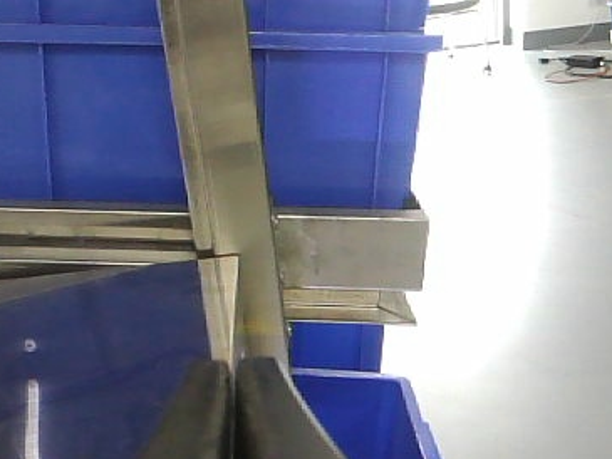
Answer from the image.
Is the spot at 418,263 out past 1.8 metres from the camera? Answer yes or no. No.
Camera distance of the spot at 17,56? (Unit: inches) 27.7 inches.
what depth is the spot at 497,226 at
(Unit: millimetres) 2772 millimetres.
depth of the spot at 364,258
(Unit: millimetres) 755 millimetres.
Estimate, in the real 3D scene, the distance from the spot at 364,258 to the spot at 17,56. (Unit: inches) 13.8 inches.
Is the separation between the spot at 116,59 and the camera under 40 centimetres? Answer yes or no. No.
